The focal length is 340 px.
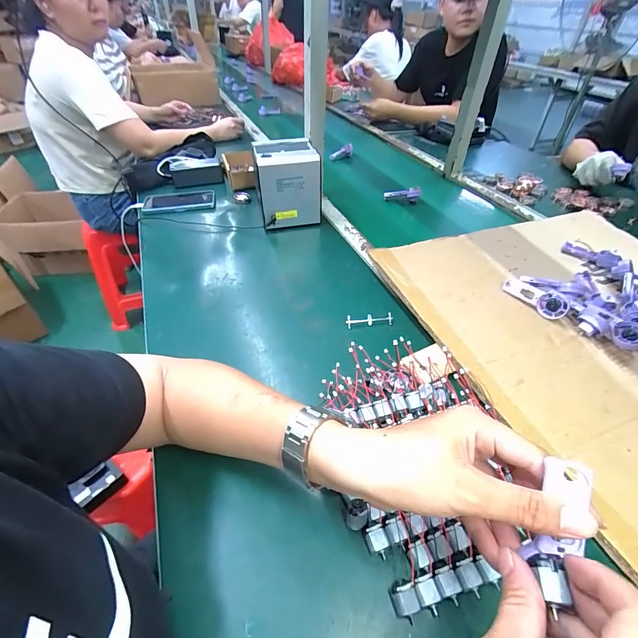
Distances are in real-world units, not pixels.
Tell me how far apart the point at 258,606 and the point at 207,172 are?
906 millimetres

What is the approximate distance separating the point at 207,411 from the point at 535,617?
263mm

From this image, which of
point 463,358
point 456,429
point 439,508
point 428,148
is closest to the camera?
point 439,508

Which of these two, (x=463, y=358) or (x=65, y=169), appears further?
(x=65, y=169)

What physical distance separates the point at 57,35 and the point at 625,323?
1484mm

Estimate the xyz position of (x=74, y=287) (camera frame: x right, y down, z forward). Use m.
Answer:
(-1.343, -0.172, 1.885)

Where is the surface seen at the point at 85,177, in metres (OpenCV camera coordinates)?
(-0.771, -0.467, 1.132)

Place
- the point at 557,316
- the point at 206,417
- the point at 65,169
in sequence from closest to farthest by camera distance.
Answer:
the point at 206,417, the point at 557,316, the point at 65,169

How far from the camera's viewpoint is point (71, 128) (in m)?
1.04

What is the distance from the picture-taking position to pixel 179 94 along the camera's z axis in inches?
60.48

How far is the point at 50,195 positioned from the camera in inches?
71.98

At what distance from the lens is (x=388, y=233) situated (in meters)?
0.98

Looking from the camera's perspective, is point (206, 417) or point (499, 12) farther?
point (499, 12)

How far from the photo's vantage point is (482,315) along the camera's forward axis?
522mm

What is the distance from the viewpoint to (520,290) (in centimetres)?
53.9

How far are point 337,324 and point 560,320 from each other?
1.095ft

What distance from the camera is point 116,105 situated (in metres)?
1.00

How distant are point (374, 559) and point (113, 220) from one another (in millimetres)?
1325

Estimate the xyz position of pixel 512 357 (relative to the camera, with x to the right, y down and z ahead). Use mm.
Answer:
(262, 52, 464)

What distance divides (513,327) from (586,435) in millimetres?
170

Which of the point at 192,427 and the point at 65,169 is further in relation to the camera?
the point at 65,169

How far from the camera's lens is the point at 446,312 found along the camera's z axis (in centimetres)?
51.8

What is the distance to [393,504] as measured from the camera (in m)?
0.22
